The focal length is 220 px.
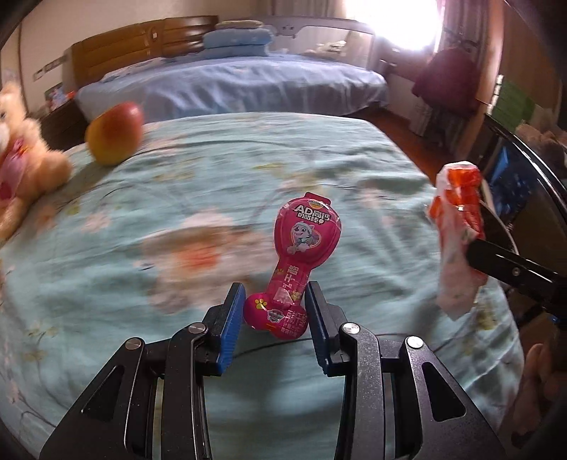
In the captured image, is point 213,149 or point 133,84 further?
point 133,84

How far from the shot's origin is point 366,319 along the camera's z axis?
128 millimetres

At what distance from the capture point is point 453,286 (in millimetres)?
96

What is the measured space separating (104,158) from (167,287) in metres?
0.222

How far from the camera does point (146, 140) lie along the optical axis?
27.5 centimetres

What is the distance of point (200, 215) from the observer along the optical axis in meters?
0.183

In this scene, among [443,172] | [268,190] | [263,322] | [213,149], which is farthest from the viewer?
[213,149]

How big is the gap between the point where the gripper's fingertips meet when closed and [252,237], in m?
0.053

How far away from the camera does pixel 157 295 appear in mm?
133

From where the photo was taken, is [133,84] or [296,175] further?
[133,84]

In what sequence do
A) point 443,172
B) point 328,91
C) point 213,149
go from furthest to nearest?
point 328,91, point 213,149, point 443,172

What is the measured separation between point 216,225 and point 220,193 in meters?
0.042

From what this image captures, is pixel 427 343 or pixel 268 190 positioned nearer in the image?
pixel 427 343

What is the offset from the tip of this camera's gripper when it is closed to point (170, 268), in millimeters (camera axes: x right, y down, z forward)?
(-75, -8, 17)

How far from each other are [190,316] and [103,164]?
0.863 ft

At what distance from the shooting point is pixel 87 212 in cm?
17.9

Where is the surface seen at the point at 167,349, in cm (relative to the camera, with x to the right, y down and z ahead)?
(-3.7, 4.1, 6.3)

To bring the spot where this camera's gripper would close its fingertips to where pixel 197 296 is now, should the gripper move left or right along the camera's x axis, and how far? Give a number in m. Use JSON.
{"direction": "left", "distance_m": 0.050}

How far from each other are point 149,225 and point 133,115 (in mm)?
169

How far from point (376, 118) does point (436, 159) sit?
654 mm

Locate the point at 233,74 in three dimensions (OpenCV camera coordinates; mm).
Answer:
(-104, -410, 453)

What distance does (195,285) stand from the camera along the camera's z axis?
0.462 ft

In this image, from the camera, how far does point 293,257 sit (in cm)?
12.8

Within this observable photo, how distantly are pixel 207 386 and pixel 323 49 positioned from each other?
2191mm

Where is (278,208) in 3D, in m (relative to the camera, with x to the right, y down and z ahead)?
(0.004, -0.021, 0.192)

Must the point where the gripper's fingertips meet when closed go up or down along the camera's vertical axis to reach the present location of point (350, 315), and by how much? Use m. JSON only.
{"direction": "down", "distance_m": 0.019}

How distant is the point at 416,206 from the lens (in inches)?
8.05
